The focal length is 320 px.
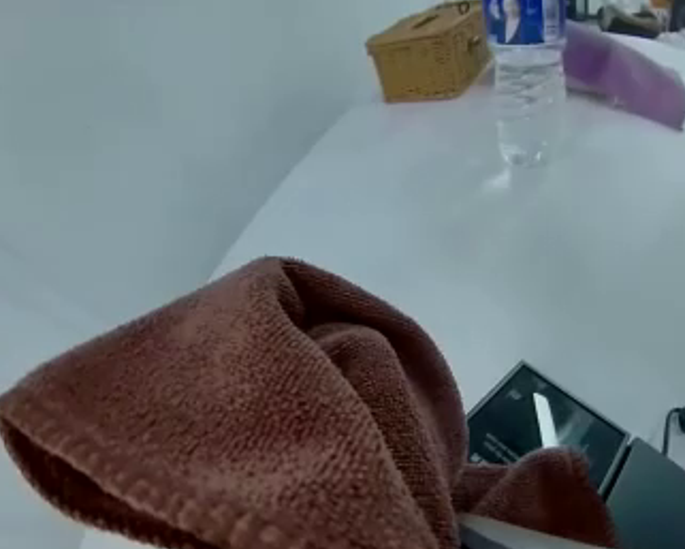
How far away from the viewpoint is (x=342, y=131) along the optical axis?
1.627 feet

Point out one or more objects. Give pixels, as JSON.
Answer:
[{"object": "brown cloth", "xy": [252, 411]}]

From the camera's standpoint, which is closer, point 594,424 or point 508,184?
point 594,424

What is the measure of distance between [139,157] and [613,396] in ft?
1.748

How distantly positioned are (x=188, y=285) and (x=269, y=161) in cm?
23.9

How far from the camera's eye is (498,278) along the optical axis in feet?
0.722

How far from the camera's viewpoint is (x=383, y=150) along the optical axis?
0.407 meters

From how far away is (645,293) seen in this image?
0.164m

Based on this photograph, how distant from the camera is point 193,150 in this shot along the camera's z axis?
456mm

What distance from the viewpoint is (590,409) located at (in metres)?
0.130

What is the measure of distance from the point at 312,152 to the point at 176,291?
0.896 feet

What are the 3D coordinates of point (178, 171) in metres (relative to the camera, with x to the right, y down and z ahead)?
(-0.224, -0.146, 0.442)

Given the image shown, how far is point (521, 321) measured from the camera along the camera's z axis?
0.625 feet

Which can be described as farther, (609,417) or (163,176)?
(163,176)

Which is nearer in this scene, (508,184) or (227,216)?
(508,184)

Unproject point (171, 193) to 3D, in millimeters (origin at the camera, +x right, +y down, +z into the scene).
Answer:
(-230, -116, 436)

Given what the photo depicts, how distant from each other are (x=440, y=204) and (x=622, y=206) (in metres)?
0.161

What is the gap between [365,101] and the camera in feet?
1.790
